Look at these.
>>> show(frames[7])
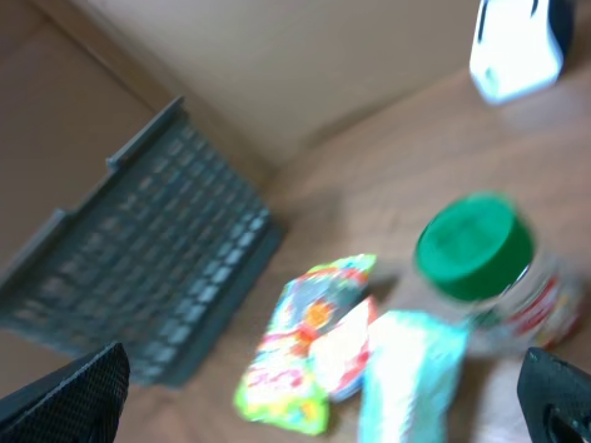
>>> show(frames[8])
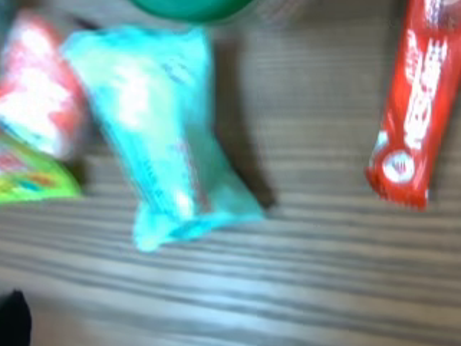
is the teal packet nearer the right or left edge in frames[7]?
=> Right
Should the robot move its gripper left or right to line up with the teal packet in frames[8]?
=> Left
